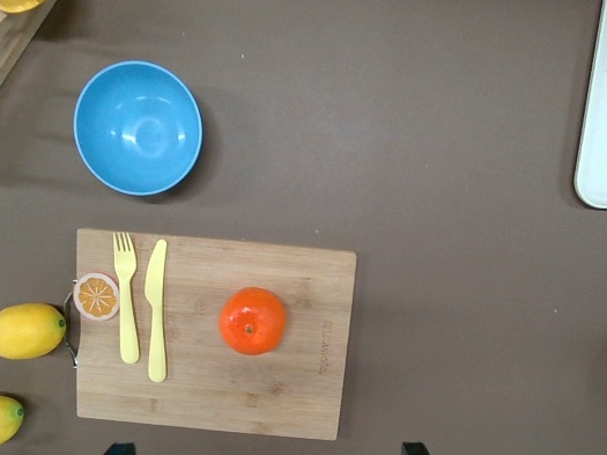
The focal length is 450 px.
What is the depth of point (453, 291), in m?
0.540
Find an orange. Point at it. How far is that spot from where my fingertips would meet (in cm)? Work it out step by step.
Where the fingertips would meet: at (270, 452), depth ≈ 16.4 cm
Orange: at (252, 321), depth ≈ 47.6 cm
Ahead = object depth - fingertip depth = 47.6 - 16.4 = 31.2 cm
Right of the fingertips ≈ -3.8 cm
Down from the fingertips ≈ -2.2 cm
Straight-line distance = √(ahead² + right² + down²) = √(31.2² + (-3.8)² + (-2.2)²) = 31.5 cm
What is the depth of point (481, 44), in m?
0.497
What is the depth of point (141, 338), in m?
0.537
